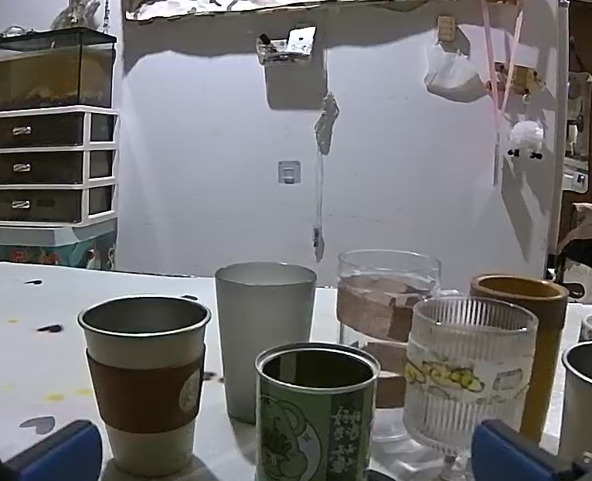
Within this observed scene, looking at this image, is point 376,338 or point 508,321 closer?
point 508,321

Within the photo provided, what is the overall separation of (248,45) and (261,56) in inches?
2.15

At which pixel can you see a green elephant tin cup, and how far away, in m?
[318,415], 0.291 m

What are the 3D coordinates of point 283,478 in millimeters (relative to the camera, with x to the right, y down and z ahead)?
(-7, 133, 304)

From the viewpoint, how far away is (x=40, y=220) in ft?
4.161

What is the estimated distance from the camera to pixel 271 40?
4.302 feet

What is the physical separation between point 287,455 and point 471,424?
10.1cm

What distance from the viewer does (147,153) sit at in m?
1.432

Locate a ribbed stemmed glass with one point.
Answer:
[465,404]

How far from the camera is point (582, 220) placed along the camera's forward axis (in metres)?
1.242

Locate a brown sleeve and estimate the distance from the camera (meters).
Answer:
[146,384], 0.311 meters

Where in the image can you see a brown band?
[388, 311]

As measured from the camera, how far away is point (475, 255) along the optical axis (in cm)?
132.9

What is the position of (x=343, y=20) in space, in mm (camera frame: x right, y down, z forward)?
(112, -525, 1297)

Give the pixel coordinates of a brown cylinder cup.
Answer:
(547, 339)

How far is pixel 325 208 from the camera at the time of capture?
1.380 m

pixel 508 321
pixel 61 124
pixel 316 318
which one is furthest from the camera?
pixel 61 124

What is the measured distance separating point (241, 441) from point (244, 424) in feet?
0.089

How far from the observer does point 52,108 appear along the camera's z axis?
48.18 inches

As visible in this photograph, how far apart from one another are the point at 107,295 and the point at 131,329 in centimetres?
39.1

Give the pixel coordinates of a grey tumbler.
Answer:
(266, 334)

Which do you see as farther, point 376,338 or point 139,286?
point 139,286

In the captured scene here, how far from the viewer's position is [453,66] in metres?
1.267
